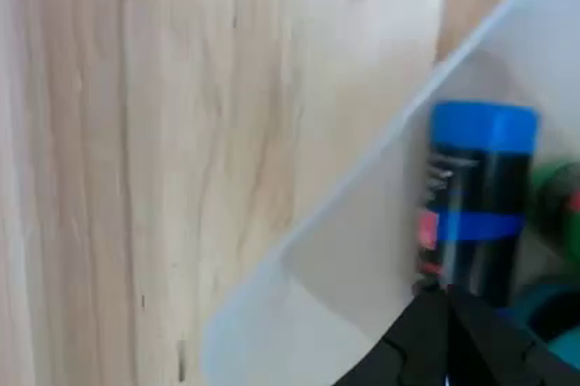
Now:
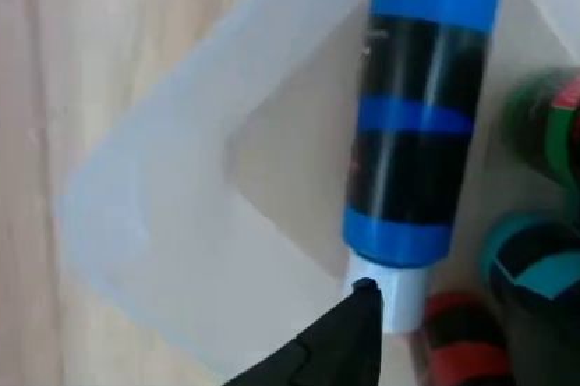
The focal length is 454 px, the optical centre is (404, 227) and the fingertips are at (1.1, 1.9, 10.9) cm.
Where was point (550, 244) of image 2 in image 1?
[578, 315]
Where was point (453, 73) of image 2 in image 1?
[503, 188]
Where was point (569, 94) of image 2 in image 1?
out of view
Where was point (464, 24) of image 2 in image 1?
[512, 149]
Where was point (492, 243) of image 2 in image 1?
[518, 311]
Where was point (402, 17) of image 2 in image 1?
[461, 148]
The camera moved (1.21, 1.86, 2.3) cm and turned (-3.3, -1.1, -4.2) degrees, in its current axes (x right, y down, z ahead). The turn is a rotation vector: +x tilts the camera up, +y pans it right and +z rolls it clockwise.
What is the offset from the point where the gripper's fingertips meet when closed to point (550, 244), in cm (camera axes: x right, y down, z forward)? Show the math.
In image 1: (578, 315)
Lens distortion: small
Without the rotation = (578, 315) rotated by (3.3, 1.1, 4.2) degrees = (580, 301)
Disparity in y = 301 − 244 = 57 px
Pixels from centre = 301 − 227 = 74 px
Depth = (focal length × move down − pixels from centre × move ahead) / disparity = (454 × 1.86 − 74 × 2.3) / 57 = (844.44 − 170.2) / 57 = 674.24 / 57 = 11.8 cm
Right of the camera = (x − centre x) × depth / focal length = (550 − 404) × 11.8 / 454 = 3.8 cm
Down from the camera = (y − centre y) × depth / focal length = (244 − 227) × 11.8 / 454 = 0.4 cm
Offset = (right, down, depth) − fingertips = (3.8, 0.4, 11.8) − (1.1, 1.9, 10.9) = (2.7, -1.5, 0.9) cm
Would the fingertips close on that exact spot? maybe
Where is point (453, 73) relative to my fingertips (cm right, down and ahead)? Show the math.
In image 1: (503, 188)
Lens distortion: small
Without the rotation = (503, 188) rotated by (3.3, 1.1, 4.2) degrees = (516, 169)
Disparity in y = 169 − 73 = 96 px
Pixels from centre = 169 − 227 = -58 px
Depth = (focal length × move down − pixels from centre × move ahead) / disparity = (454 × 1.86 − (-58) × 2.3) / 96 = (844.44 − (-133.4)) / 96 = 977.84 / 96 = 10.2 cm
Right of the camera = (x − centre x) × depth / focal length = (453 − 404) × 10.2 / 454 = 1.1 cm
Down from the camera = (y − centre y) × depth / focal length = (73 − 227) × 10.2 / 454 = -3.5 cm
Offset = (right, down, depth) − fingertips = (1.1, -3.5, 10.2) − (1.1, 1.9, 10.9) = (0.0, -5.4, -0.7) cm
Would the fingertips close on that exact spot? no
